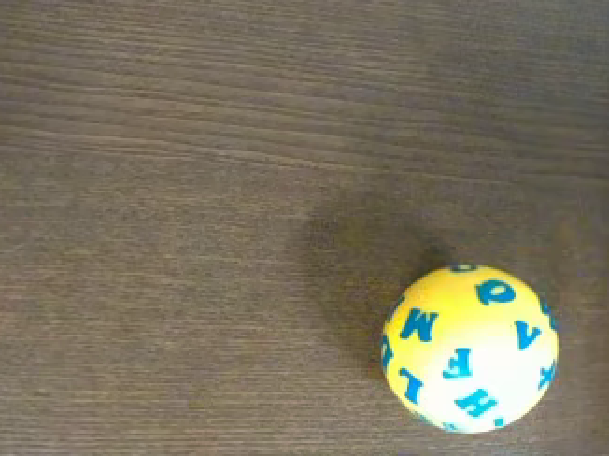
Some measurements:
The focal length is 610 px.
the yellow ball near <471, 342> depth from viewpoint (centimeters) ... 21
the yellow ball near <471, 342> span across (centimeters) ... 6
